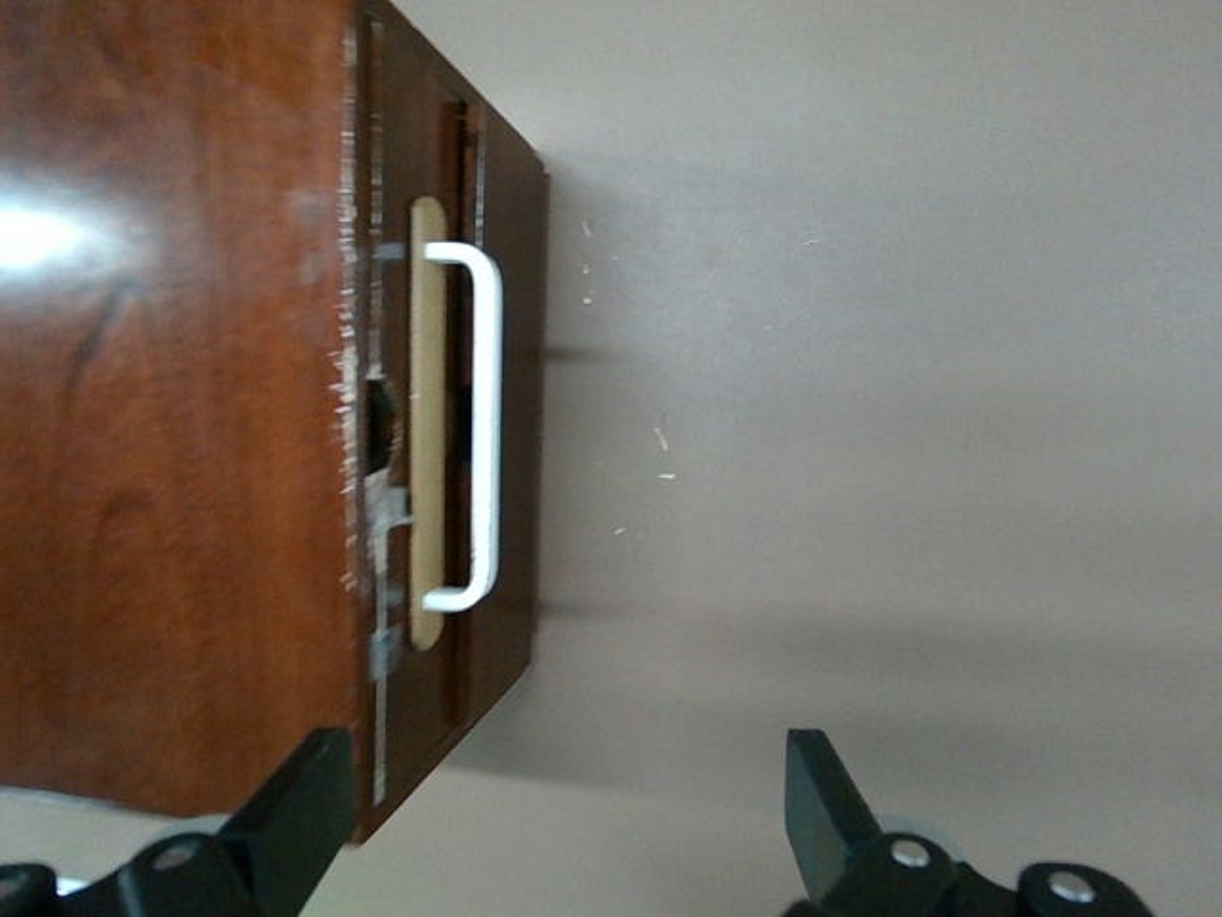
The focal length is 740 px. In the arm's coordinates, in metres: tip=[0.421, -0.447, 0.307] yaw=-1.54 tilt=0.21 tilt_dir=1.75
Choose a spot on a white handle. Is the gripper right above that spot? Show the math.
White handle: at (447, 600)
Spot straight below the gripper: (705, 505)
Gap right in the image: about -0.101 m
Gap up in the image: about -0.017 m
Image right, in the arm's axes = (cos(yaw), sin(yaw)) = (cos(-1.54), sin(-1.54)) = (0.031, -1.000)
Image up, in the arm's axes = (-sin(yaw), cos(yaw)) = (1.000, 0.031)
Move = gap right * image right + gap up * image up = -0.101 * (0.031, -1.000) + (-0.017) * (1.000, 0.031) = (-0.020, 0.100) m
New position = tip + move = (0.421, -0.447) + (-0.020, 0.100) = (0.401, -0.347) m
Length of the move = sqrt((-0.020)^2 + 0.100^2) = 0.102 m
Lined up (within 0.02 m)? 0.102 >= 0.02, so no
